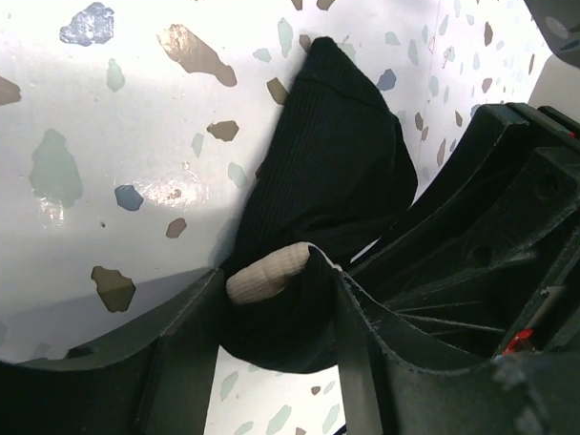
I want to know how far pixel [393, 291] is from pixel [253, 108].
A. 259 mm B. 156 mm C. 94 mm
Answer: C.
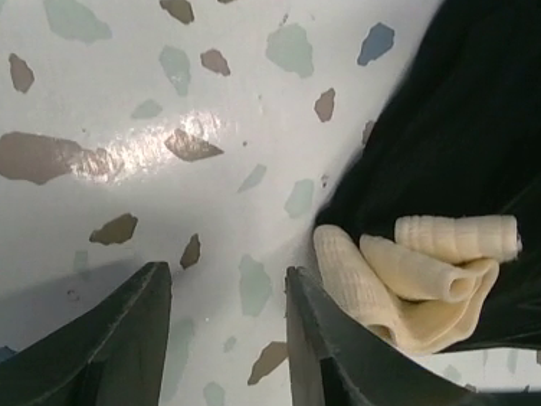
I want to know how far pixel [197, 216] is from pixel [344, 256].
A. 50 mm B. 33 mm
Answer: A.
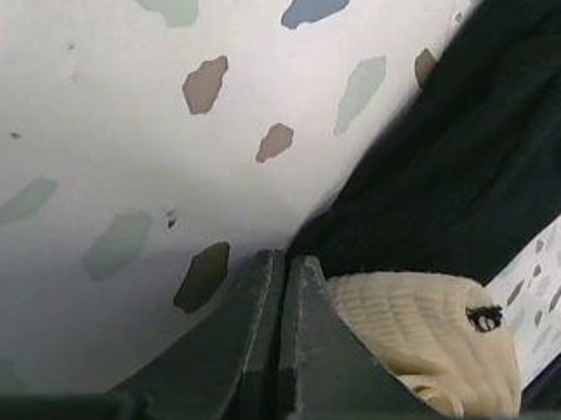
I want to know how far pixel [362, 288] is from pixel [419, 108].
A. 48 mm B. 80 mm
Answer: A.
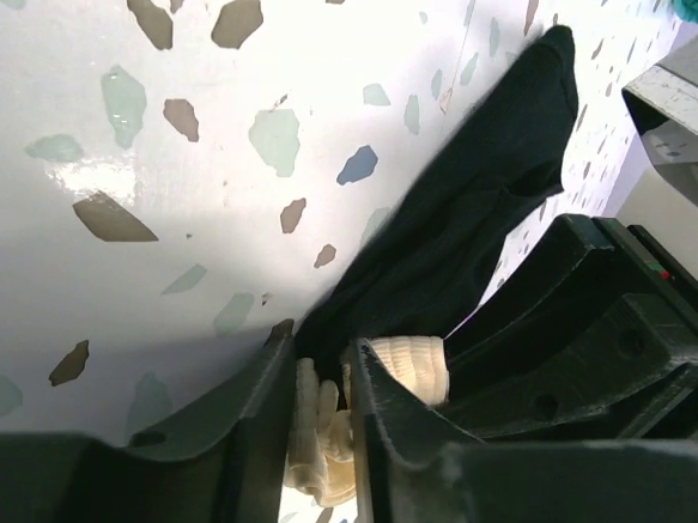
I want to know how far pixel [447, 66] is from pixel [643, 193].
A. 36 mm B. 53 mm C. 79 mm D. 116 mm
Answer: C.
